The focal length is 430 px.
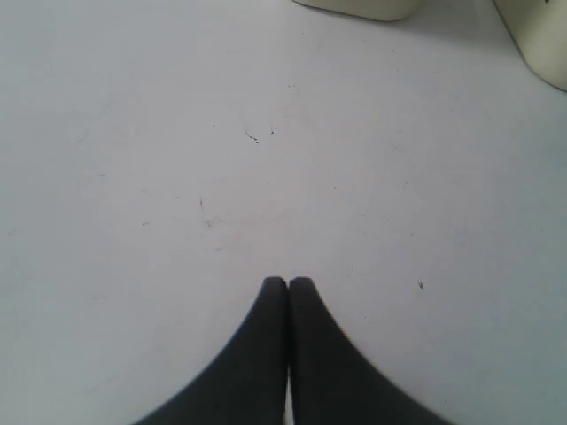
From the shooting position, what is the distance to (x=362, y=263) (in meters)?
0.258

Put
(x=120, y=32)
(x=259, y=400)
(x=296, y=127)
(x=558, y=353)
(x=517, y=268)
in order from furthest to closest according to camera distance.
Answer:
1. (x=120, y=32)
2. (x=296, y=127)
3. (x=517, y=268)
4. (x=558, y=353)
5. (x=259, y=400)

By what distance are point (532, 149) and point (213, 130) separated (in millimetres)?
258

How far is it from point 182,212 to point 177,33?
205mm

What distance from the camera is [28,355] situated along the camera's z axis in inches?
7.82

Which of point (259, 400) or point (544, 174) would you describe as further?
point (544, 174)

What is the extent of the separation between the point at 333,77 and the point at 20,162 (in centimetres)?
24.8

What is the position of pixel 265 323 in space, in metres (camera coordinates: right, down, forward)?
(-0.003, 0.027, 0.090)

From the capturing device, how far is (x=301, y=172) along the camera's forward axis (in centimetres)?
30.1

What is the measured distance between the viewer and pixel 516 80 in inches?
16.90

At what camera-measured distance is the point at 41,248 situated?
0.766 ft

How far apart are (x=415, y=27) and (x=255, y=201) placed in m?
0.311

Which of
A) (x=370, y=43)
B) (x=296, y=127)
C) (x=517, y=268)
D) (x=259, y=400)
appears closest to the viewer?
(x=259, y=400)

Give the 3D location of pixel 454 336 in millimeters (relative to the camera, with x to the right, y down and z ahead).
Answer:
(93, 78, 237)

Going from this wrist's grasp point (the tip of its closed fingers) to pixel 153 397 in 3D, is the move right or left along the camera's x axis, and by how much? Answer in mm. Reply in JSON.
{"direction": "left", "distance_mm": 58}

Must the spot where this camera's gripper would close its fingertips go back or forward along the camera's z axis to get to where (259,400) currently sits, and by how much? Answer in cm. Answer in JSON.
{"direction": "back", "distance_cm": 5.6}

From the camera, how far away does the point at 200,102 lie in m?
0.334

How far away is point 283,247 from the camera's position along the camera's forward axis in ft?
0.844

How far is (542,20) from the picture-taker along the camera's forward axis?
1.369ft

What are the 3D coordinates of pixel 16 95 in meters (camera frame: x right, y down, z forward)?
(-0.185, -0.068, 0.308)

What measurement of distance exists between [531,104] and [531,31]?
3.37 inches

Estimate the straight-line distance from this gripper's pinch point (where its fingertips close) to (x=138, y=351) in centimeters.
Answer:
11.9

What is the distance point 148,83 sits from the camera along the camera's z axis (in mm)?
339

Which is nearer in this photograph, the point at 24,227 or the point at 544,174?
the point at 24,227

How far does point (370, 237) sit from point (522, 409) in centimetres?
11.5

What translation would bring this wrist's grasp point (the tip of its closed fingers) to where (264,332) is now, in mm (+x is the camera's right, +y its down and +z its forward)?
(-5, -4, -33)

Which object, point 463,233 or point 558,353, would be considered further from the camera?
point 463,233
